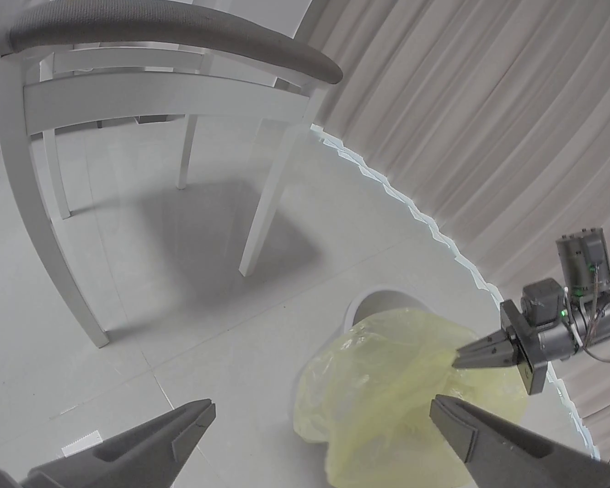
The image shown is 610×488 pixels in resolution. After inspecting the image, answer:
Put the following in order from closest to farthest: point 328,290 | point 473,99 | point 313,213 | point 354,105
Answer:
point 328,290 < point 313,213 < point 473,99 < point 354,105

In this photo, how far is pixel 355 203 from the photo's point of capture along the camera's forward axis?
1083 mm

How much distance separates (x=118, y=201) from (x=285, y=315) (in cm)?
54.1

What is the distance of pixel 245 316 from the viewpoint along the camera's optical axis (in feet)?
1.53

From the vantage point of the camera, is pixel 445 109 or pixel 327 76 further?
pixel 445 109

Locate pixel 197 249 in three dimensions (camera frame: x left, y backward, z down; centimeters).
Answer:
(25.8, -54.3, 0.9)

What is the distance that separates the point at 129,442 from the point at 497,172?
148.4 centimetres

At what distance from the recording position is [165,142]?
0.84 meters

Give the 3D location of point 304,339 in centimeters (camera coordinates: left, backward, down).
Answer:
(0.1, -48.1, 20.3)

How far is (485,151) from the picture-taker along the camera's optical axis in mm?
1055

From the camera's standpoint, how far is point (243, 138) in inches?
44.47

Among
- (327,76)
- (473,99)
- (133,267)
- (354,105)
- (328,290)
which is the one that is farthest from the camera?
(354,105)

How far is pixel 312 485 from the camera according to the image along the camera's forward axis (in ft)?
0.87

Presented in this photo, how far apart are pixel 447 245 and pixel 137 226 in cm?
146.5

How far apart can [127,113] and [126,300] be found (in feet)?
1.19

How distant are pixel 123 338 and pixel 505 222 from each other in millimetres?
1575

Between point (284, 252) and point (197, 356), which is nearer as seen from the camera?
point (197, 356)

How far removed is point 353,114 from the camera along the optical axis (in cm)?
155.3

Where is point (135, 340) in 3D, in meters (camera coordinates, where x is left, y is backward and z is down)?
(0.302, -0.342, 0.158)

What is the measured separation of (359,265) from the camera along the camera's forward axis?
2.449 feet

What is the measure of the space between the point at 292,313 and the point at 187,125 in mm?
545

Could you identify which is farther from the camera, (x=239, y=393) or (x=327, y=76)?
(x=239, y=393)

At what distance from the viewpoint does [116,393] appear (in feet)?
0.87
